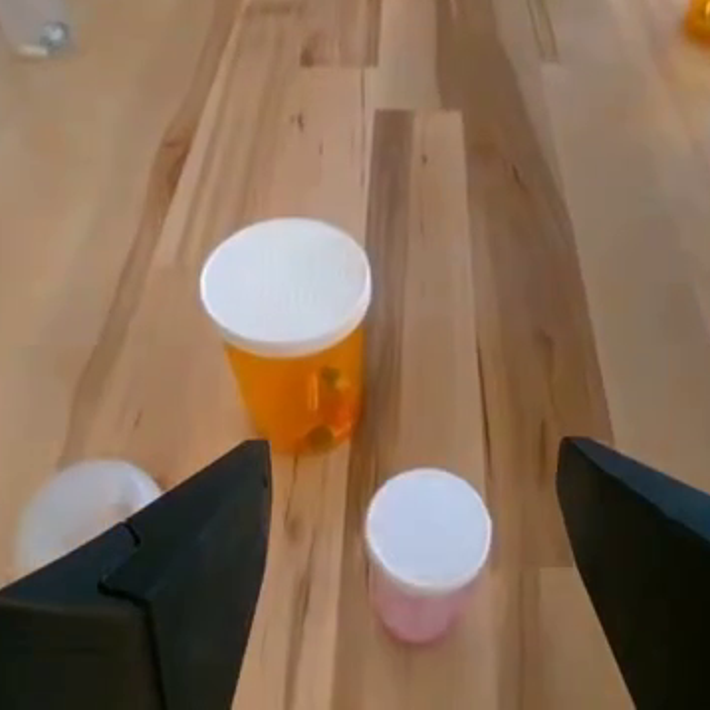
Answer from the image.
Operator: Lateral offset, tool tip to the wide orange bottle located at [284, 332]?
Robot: Left: 3.1 cm
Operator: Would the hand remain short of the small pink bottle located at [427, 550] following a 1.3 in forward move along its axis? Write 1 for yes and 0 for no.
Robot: 0
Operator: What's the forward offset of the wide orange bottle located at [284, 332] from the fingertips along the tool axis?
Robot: 5.8 cm
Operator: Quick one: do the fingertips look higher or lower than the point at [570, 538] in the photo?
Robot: Higher
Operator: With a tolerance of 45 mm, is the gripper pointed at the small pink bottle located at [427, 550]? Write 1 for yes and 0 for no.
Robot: 1
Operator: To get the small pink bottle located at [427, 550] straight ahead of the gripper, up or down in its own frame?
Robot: Down
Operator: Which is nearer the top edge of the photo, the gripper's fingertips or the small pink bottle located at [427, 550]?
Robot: The gripper's fingertips
